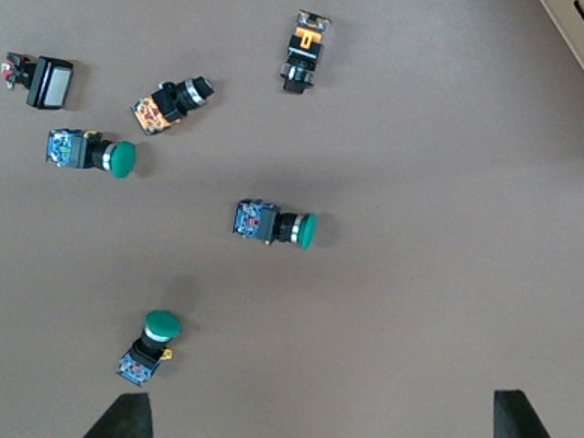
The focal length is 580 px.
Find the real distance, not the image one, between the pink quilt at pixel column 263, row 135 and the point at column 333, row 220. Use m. Not in the image.
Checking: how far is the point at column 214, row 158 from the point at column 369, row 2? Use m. 0.223
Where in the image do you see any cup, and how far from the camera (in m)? Not found.
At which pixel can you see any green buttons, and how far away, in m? column 163, row 324, 0.639 m
